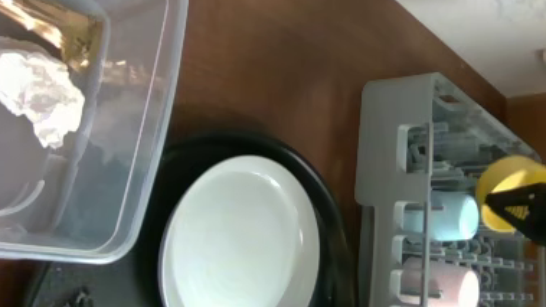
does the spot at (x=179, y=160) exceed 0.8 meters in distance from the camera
no
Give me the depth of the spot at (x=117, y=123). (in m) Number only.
0.319
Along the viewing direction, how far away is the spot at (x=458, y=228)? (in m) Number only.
0.570
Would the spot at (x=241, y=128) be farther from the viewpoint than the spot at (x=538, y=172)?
no
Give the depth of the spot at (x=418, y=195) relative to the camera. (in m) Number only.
0.536
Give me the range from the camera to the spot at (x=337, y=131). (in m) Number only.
0.584
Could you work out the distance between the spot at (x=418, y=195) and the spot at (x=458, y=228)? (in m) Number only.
0.086
